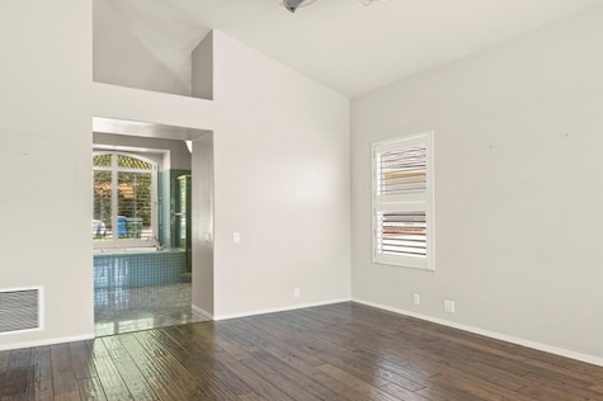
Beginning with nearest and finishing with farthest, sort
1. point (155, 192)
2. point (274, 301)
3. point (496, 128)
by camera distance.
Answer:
point (496, 128) → point (274, 301) → point (155, 192)

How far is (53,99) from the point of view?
13.2ft

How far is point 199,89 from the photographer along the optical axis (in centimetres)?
542

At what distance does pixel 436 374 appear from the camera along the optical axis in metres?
3.25

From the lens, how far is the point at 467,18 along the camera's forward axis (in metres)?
3.93

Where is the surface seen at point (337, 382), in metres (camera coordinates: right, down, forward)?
(0.26, 1.37, 3.09)

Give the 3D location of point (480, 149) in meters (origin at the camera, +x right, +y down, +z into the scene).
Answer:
(1.84, -0.53, 4.38)

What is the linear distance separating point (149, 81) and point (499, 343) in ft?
17.9

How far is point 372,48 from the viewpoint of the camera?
4.74 meters

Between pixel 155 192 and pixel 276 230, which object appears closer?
pixel 276 230

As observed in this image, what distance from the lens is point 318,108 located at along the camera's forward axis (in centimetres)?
586

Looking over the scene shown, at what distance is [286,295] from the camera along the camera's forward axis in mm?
5431

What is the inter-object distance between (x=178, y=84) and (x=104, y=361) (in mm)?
4050

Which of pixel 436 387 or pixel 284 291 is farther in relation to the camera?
pixel 284 291

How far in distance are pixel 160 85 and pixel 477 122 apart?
428cm

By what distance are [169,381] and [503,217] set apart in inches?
134

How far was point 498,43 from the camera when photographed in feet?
13.9

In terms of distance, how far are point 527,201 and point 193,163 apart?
13.1 ft

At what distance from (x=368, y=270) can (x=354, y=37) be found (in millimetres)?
2999

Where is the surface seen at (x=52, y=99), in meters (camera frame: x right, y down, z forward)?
(-2.46, -1.00, 4.01)

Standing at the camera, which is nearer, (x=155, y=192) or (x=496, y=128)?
(x=496, y=128)

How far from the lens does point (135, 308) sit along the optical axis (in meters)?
5.44

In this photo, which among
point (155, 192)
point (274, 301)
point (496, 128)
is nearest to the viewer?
point (496, 128)
